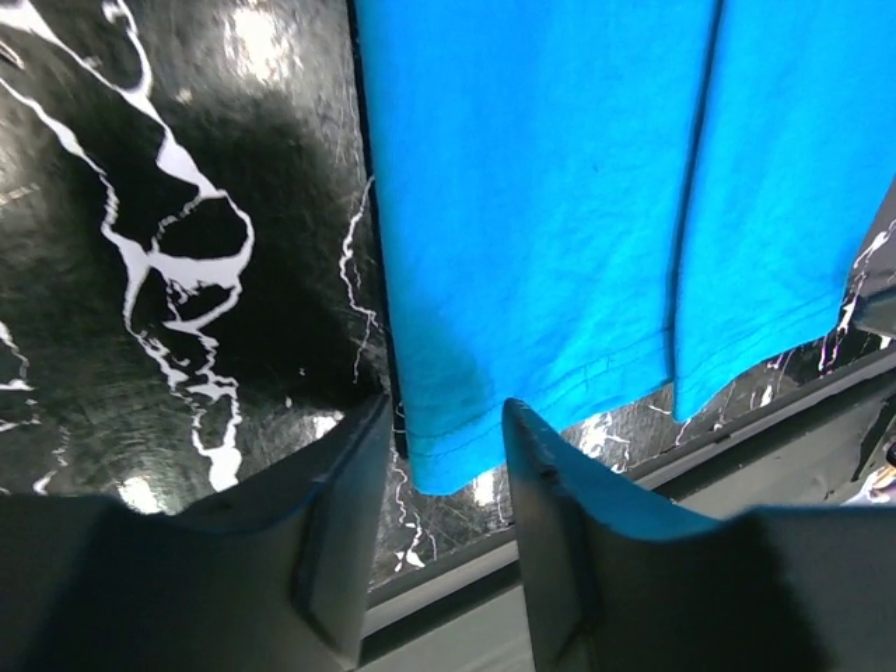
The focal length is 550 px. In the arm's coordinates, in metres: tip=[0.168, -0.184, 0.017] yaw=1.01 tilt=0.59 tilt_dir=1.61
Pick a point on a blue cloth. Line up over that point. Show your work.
Blue cloth: pixel (534, 122)
Going straight down, the gripper lands at: (436, 404)
Error right in the image ≈ 0.027 m
Error up in the image ≈ 0.071 m
Image right, in the arm's axes = (cos(yaw), sin(yaw)) = (cos(1.01), sin(1.01)) = (0.532, 0.847)
Image up, in the arm's axes = (-sin(yaw), cos(yaw)) = (-0.847, 0.532)
Move = error right × image right + error up × image up = 0.027 × (0.532, 0.847) + 0.071 × (-0.847, 0.532) = (-0.046, 0.061) m
Goal = tip + move = (0.168, -0.184) + (-0.046, 0.061) = (0.122, -0.123) m
Distance to move = √((-0.046)² + 0.061²) = 0.076 m
Already lined up (within 0.02 m)? 0.076 ≥ 0.02, so no
